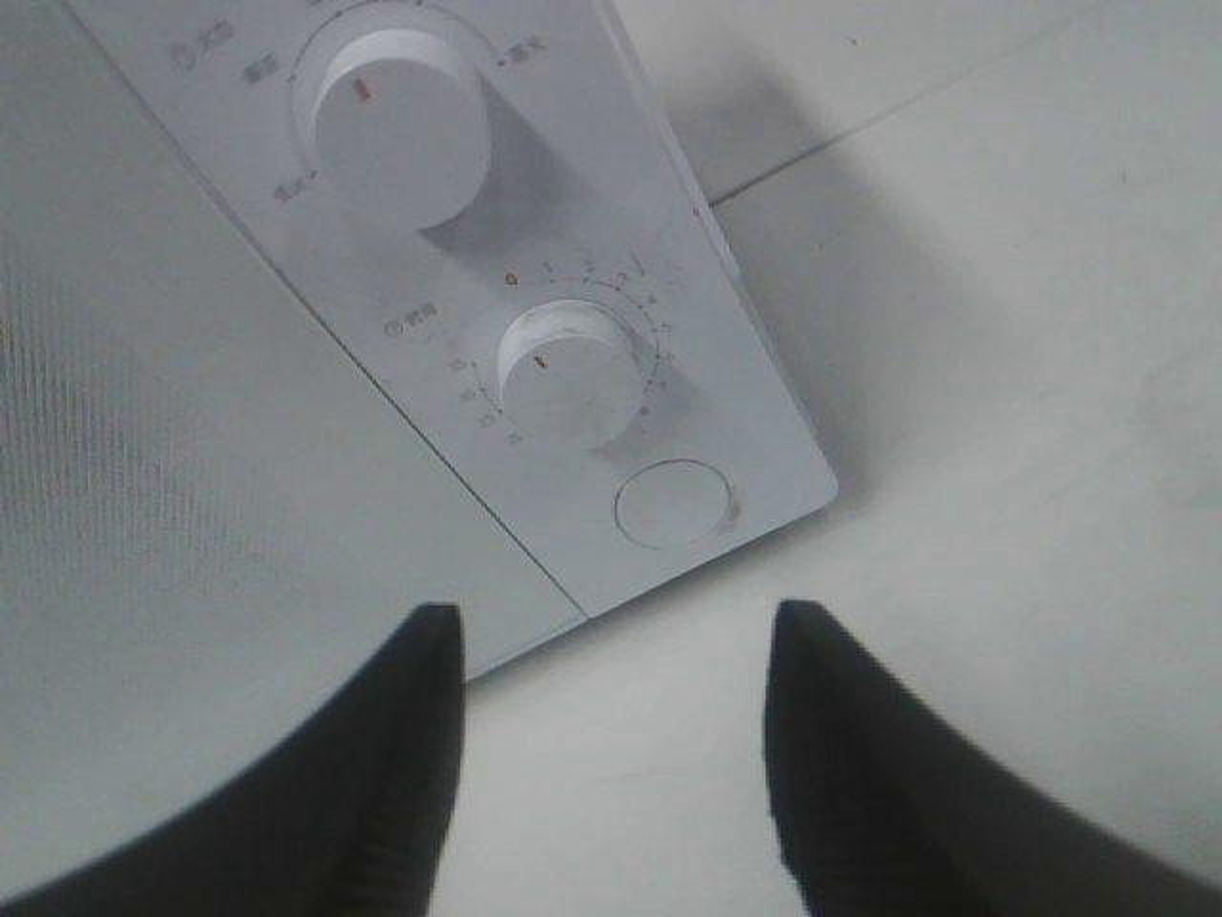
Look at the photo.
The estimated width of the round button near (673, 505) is 0.035 m.
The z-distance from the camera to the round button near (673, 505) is 0.289 m.
